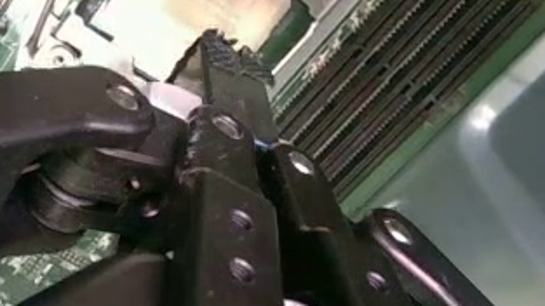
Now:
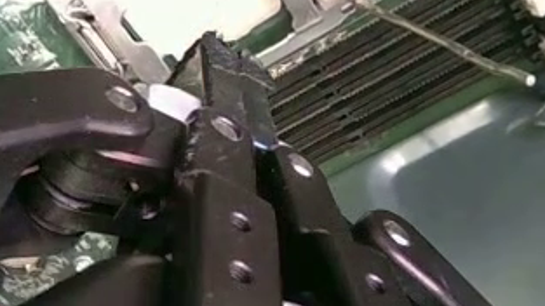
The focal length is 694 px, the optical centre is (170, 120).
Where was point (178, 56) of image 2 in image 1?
hidden
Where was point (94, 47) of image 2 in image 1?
hidden
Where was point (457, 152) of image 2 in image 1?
out of view
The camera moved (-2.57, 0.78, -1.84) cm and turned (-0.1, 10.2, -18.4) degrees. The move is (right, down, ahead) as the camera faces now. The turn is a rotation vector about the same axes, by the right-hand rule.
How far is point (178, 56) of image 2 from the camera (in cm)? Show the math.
In image 1: hidden, so can't triangulate
Depth by eye ≈ 22.3 cm
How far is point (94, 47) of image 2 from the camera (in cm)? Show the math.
In image 1: hidden, so can't triangulate
Depth by eye ≈ 22.4 cm
